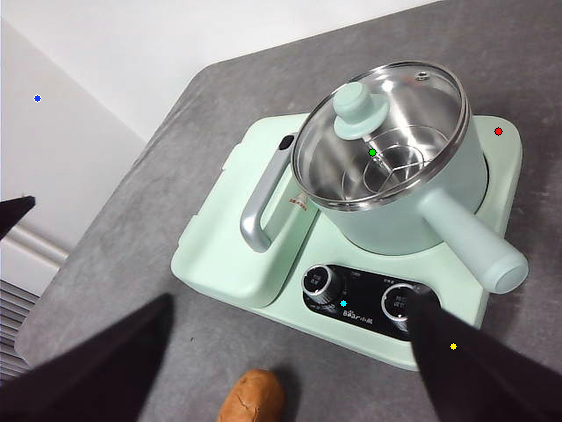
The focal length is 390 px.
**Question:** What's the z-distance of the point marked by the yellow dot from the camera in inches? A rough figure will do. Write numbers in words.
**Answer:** four inches

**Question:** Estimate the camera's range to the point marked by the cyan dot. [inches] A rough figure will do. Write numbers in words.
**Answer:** fourteen inches

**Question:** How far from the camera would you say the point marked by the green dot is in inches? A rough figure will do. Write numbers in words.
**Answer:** fourteen inches

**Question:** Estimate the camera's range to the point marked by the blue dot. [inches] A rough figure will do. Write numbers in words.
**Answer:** fifty-three inches

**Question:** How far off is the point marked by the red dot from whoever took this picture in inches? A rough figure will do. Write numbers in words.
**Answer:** fifteen inches

